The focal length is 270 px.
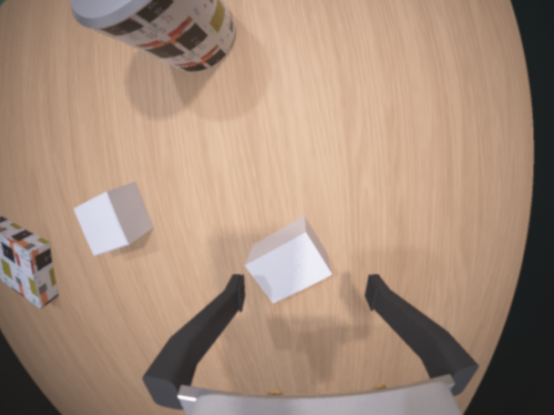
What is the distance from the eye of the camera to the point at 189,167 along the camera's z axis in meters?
0.220

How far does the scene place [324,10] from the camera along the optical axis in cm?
17.7

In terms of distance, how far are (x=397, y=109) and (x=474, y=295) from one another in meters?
0.217

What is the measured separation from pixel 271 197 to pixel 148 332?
225 millimetres

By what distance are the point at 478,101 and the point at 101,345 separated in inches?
21.03

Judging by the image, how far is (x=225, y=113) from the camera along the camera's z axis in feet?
0.676

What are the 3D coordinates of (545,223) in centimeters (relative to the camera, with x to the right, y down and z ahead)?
(48.5, 3.0, 31.9)

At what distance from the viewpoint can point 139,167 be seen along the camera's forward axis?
223mm

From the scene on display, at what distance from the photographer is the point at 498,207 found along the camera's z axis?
0.207 m

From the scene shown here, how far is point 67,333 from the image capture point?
0.991 feet

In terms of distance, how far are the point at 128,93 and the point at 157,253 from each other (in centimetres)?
15.4

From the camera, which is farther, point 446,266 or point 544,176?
point 544,176

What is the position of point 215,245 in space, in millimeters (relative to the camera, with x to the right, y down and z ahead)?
(-55, 34, 237)

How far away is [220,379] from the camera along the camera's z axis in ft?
0.945

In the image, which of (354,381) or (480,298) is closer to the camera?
(480,298)

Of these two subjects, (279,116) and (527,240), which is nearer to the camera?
(279,116)

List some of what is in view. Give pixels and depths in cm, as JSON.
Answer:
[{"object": "cube", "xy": [114, 218], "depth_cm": 18.8}, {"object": "can", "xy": [160, 22], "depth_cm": 10.1}, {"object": "box", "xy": [21, 260], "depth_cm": 22.4}, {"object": "block", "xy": [288, 260], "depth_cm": 19.2}]

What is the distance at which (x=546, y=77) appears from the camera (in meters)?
0.253
